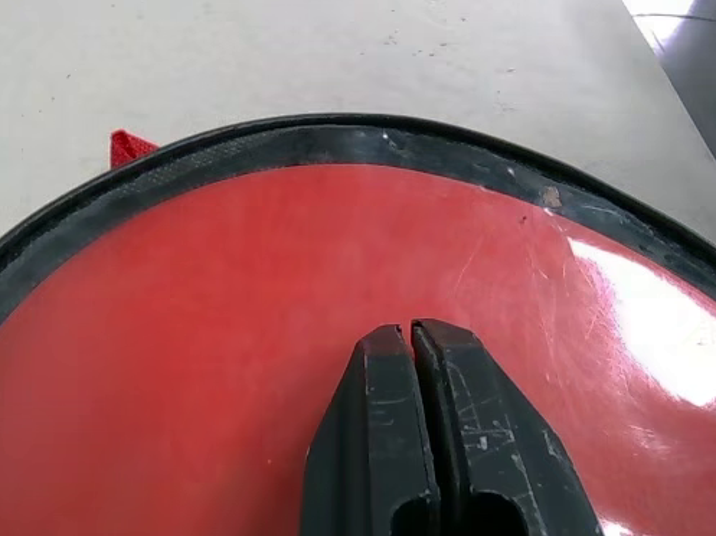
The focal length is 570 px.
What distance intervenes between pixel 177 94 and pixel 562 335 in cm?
16.0

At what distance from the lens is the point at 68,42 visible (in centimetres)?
22.7

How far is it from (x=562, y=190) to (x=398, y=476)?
106mm

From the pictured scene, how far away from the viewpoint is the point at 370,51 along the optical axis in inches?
9.71

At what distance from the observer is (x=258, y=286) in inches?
4.94

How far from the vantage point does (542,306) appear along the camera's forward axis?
0.424ft

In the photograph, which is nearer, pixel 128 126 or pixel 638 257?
pixel 638 257

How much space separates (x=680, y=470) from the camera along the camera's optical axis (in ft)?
0.35

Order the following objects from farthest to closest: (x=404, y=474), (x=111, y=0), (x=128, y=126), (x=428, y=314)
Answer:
(x=111, y=0) > (x=128, y=126) > (x=428, y=314) > (x=404, y=474)

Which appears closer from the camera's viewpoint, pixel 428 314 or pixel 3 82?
pixel 428 314

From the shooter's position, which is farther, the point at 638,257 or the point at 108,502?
the point at 638,257

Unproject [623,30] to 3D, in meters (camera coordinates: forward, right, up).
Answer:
(0.282, 0.131, 0.117)

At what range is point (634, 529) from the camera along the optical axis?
0.10m

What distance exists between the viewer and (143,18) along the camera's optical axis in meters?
0.24

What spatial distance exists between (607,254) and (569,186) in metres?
0.02

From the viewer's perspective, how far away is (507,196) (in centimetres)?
14.6

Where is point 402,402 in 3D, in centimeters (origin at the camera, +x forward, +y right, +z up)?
(7.3, 0.6, -1.7)

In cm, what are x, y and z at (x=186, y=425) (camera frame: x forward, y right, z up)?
(10.4, -3.1, -2.9)

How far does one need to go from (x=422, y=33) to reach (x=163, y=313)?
197 millimetres

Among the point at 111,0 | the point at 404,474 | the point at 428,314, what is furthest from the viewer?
the point at 111,0

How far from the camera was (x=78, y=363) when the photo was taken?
0.11m

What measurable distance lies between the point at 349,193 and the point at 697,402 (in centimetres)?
9.0
